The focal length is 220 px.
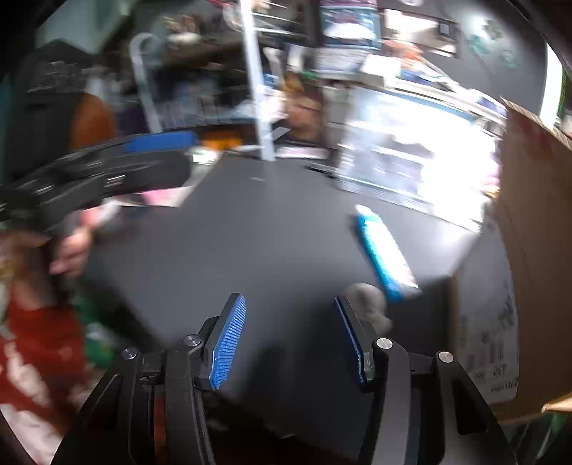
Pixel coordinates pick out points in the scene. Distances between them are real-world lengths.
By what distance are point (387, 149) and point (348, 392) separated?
12.02 inches

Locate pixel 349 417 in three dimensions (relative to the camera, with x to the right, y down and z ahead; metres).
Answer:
(0.048, 0.131, 0.124)

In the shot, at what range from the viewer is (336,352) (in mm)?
162

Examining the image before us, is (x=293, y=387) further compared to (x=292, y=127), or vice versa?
(x=292, y=127)

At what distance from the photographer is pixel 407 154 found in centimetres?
26.5

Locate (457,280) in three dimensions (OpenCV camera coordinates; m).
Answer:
(0.163, 0.034, 0.160)

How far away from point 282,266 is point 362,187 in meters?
0.167

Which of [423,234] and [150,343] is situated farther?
[423,234]

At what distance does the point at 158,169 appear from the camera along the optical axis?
9.0cm

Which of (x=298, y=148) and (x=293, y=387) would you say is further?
(x=298, y=148)

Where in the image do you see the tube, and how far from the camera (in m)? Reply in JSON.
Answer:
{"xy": [384, 250], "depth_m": 0.215}

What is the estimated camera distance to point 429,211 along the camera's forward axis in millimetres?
259

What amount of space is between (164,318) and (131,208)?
0.274m

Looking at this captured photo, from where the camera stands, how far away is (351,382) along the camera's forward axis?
143 millimetres

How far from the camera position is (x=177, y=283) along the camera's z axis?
225 mm

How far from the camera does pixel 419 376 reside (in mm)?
60

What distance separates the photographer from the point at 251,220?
28.1 centimetres

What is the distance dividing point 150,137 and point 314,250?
0.199m
